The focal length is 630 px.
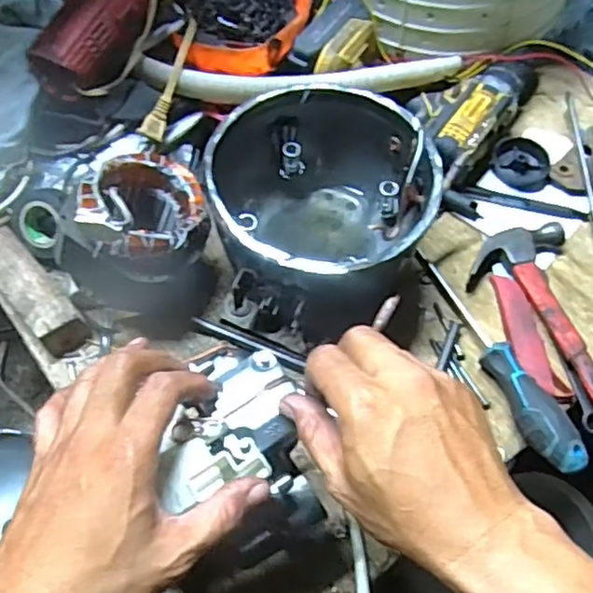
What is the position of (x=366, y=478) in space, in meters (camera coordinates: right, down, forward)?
(0.033, 0.086, 0.297)

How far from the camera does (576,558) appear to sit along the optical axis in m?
0.280

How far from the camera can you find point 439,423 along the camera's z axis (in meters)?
0.301

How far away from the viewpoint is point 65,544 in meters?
0.291

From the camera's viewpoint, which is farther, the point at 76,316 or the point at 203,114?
the point at 203,114

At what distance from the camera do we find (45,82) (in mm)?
579

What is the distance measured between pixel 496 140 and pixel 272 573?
0.451 metres

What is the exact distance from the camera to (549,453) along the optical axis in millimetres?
471

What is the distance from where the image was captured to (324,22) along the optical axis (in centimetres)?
64.8

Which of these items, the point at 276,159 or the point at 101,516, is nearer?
the point at 101,516

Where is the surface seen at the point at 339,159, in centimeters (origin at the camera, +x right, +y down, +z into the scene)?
(4.1, -12.9, 59.4)

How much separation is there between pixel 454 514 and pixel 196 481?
147 mm

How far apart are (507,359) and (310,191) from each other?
23.9cm

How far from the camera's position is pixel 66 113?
1.866ft

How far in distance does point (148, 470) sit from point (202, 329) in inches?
9.40

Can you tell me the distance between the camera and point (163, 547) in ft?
1.023

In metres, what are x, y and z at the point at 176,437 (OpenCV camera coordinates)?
(-0.070, 0.082, 0.368)

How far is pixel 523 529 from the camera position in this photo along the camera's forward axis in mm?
286

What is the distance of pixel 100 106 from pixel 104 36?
6.1 centimetres

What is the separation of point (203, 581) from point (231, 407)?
16.0 cm

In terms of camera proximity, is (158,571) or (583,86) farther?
(583,86)

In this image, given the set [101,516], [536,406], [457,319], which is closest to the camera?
[101,516]

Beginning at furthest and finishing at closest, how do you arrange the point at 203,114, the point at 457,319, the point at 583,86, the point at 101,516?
the point at 583,86 → the point at 203,114 → the point at 457,319 → the point at 101,516
